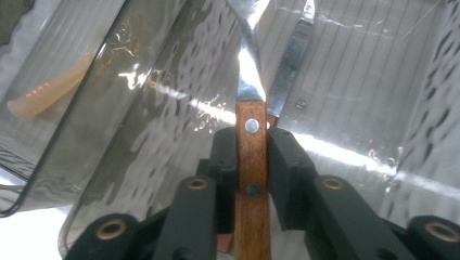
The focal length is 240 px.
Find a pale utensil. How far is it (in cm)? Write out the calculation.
Pixel: (48, 90)
Endpoints: (50, 78), (61, 96)
Size in pixels = sqrt((61 - 50)^2 + (96 - 78)^2) = 21 px
Real size ≈ 1.7 cm
Distance from the camera = focal length * real size / size in pixels = 240 * 1.7 / 21 = 19.4 cm
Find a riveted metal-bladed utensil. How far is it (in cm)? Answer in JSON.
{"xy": [251, 134], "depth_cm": 8.6}
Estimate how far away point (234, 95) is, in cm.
18.8
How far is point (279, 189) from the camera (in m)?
0.076
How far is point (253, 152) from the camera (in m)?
0.087
